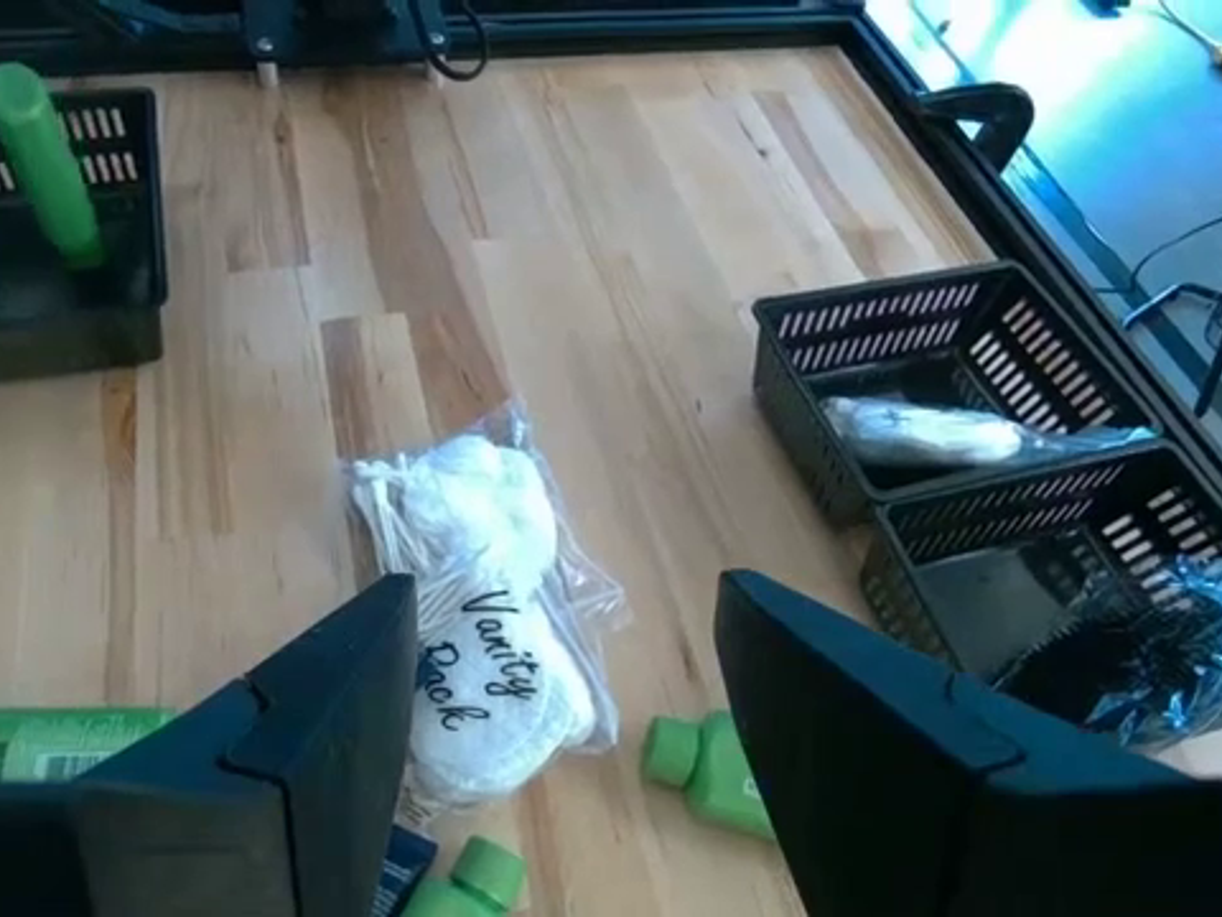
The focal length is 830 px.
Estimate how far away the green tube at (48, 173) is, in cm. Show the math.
Real size ≈ 9.7 cm
Opposite edges: (0, 65), (90, 265)
Apparent size = √((90 - 0)² + (265 - 65)²) = 219 px
Depth = focal length × real size / apparent size = 830 × 9.7 / 219 = 36.8 cm
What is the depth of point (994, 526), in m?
0.365
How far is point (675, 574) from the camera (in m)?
0.359
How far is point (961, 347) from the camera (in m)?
0.441
